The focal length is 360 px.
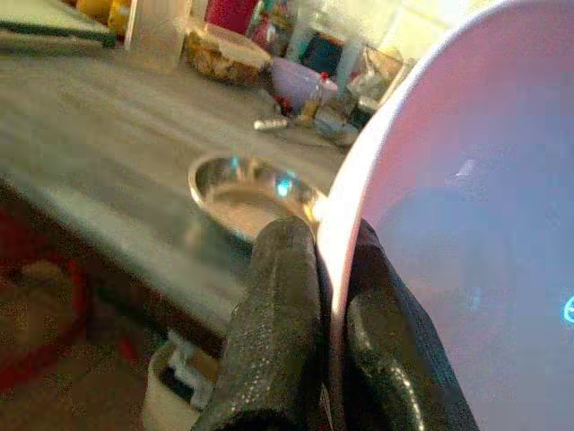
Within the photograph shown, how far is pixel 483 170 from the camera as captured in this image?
0.131 meters

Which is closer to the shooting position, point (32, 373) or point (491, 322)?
point (491, 322)

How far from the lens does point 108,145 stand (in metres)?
0.332

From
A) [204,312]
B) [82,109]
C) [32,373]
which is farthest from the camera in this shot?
[32,373]

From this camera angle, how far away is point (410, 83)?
0.225ft

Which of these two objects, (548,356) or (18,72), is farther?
(18,72)

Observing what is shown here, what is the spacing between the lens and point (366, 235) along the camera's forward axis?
0.075m

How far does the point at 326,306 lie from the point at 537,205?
113mm

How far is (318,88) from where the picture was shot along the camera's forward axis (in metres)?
0.663

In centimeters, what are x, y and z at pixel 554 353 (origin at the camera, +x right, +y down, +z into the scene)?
(10.5, 5.5, 14.3)

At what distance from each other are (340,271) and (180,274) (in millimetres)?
205

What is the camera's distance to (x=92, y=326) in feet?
2.913

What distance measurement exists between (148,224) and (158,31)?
0.388 metres

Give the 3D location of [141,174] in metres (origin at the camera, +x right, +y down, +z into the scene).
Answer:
(-0.128, -0.033, 0.318)

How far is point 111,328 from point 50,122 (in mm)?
724

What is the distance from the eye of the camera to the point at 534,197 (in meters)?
0.135

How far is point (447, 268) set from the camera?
13.7 cm

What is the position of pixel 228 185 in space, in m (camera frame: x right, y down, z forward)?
(-0.053, -0.024, 0.330)

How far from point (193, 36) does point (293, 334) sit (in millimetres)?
619

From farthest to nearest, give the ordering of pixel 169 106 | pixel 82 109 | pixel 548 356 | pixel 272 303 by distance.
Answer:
pixel 169 106 > pixel 82 109 > pixel 548 356 > pixel 272 303

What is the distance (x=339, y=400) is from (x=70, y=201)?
25.9 centimetres

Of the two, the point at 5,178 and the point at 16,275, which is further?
the point at 16,275

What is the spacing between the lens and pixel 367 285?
6.4 centimetres
